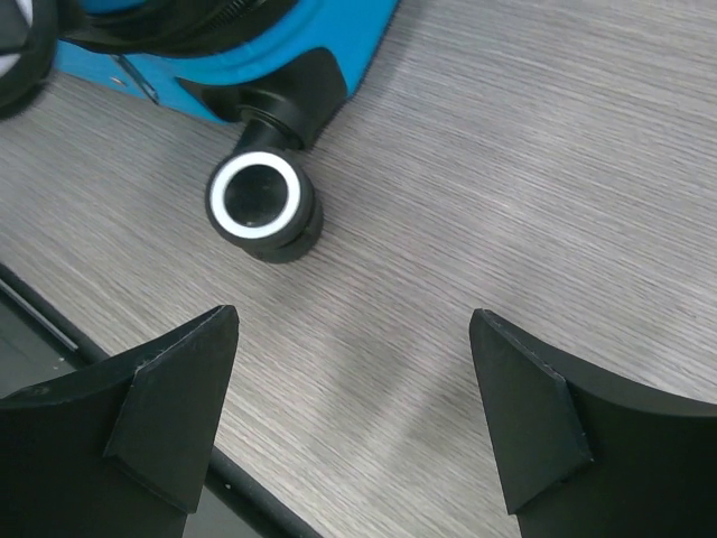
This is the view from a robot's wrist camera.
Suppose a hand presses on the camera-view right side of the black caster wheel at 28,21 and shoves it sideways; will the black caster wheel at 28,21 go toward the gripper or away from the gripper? Away from the gripper
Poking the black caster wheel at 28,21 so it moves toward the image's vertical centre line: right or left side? Left
